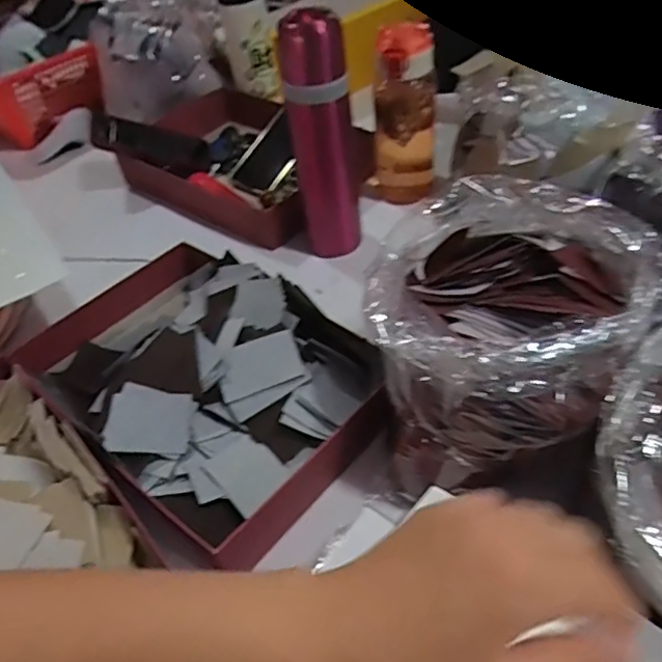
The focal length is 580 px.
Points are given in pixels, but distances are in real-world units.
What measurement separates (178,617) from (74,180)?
0.749 m

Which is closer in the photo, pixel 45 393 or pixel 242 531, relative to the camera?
pixel 242 531

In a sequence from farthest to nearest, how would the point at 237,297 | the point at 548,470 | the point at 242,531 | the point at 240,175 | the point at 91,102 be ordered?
1. the point at 91,102
2. the point at 240,175
3. the point at 237,297
4. the point at 548,470
5. the point at 242,531

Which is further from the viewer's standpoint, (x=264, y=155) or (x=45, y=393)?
(x=264, y=155)

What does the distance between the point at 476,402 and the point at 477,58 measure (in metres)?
0.455

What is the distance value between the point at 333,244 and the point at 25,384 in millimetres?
343

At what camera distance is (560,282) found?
1.332ft

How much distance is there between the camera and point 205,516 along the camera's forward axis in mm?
434

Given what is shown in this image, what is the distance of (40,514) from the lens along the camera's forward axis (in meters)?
0.409

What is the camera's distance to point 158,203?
0.806 meters

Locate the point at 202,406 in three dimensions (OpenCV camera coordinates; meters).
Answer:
(-0.105, 0.062, 0.479)

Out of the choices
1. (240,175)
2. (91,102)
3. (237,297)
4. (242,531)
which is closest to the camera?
(242,531)

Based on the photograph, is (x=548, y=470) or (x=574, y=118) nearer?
(x=548, y=470)

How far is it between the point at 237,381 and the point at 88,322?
0.192 meters

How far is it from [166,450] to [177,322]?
175 mm

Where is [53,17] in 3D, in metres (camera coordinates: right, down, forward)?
(-0.491, -0.556, 1.032)

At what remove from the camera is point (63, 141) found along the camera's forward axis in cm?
90.4

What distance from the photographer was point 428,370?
371mm

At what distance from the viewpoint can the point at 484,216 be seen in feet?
1.557

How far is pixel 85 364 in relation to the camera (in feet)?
1.918

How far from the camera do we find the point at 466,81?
64.3 cm

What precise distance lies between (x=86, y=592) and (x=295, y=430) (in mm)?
238

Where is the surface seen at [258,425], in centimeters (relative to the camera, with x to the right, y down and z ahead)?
(-5.7, 7.5, 46.2)
